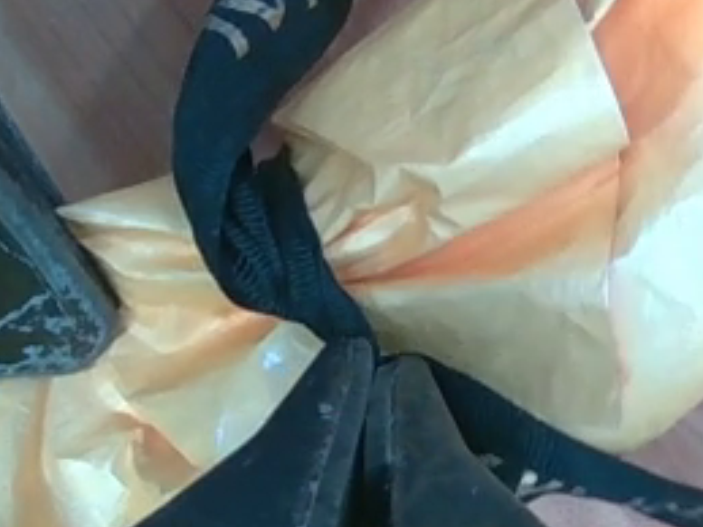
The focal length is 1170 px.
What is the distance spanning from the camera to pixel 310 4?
15.5 cm

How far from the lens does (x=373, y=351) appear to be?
0.461ft

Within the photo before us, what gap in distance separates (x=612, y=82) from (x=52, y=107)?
3.64 inches

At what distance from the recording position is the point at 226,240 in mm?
146

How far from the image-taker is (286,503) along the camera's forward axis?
93 mm

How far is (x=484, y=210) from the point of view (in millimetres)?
142

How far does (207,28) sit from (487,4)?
1.42 inches

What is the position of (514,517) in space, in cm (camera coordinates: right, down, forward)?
(1.3, 1.9, 8.9)

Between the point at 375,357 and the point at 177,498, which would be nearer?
the point at 177,498

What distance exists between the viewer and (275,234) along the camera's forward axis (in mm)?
148

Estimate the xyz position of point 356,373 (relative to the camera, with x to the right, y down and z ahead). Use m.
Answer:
(0.001, 0.012, 0.131)

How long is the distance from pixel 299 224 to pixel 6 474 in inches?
2.15

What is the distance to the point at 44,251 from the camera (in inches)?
5.45

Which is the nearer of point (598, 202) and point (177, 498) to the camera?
point (177, 498)

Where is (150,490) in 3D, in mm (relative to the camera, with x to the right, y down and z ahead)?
(-27, 31, 162)

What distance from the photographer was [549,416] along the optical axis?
0.146m

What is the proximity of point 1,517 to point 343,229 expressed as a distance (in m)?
0.062

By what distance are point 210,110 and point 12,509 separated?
6.2cm

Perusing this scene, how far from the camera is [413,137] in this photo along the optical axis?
14.4 cm

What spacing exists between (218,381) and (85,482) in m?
0.025
